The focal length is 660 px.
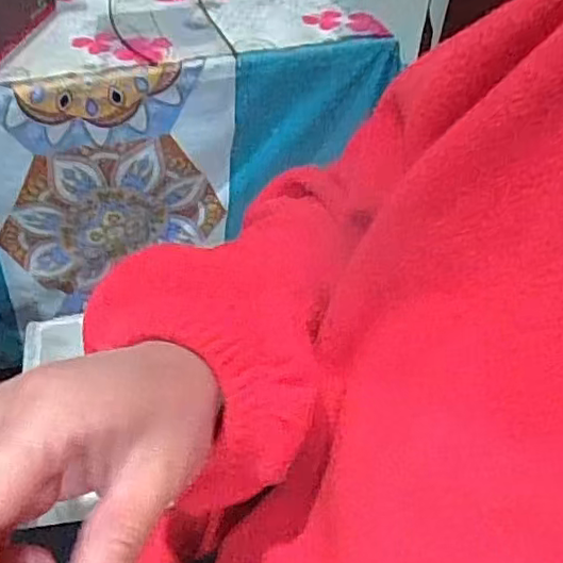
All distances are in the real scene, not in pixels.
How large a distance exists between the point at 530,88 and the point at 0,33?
28.38 inches

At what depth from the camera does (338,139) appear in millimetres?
886

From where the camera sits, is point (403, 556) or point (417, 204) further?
point (417, 204)

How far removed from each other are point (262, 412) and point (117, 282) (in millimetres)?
83

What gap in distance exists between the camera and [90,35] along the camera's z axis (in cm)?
76.5

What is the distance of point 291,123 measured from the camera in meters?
0.841

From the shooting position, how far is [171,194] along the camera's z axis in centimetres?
84.9

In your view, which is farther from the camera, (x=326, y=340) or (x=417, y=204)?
(x=326, y=340)

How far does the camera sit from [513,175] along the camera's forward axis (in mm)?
260

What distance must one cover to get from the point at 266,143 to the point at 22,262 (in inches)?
14.03

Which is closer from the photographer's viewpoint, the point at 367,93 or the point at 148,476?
the point at 148,476

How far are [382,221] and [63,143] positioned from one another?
54.5 centimetres

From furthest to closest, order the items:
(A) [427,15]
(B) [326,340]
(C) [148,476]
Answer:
(A) [427,15]
(B) [326,340]
(C) [148,476]

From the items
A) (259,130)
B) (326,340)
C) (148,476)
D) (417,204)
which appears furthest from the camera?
(259,130)

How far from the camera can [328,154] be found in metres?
0.897

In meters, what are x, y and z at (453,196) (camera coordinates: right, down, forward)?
(0.066, -0.032, 0.272)

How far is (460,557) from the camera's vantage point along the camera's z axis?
0.759 feet

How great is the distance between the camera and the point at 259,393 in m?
0.268

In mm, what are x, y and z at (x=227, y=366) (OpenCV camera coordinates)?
(-22, 34, 259)

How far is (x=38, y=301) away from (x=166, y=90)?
14.38 inches

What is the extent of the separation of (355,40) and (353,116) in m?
0.096

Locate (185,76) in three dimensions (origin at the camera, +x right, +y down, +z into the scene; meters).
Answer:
(-0.108, -0.226, 0.743)

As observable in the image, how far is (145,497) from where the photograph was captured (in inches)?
8.06
